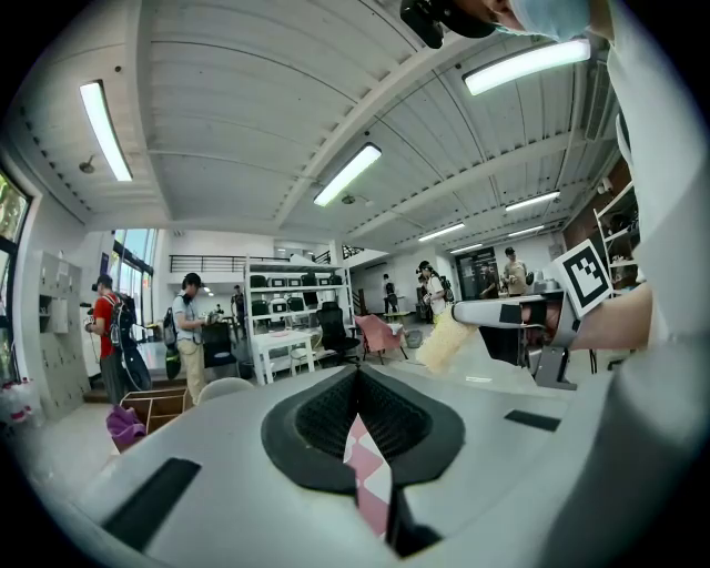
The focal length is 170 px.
<question>How far from the camera would you say the spot at pixel [295, 234] is?</question>
<answer>3.37 m</answer>
<question>What distance separates the spot at pixel [392, 232] from the spot at pixel [200, 270]?</question>
<answer>6.20 m</answer>
<question>Is the spot at pixel [496, 372] more remote from the camera than the spot at pixel [240, 362]? Write 1 for yes and 0 for no.</question>
<answer>0</answer>
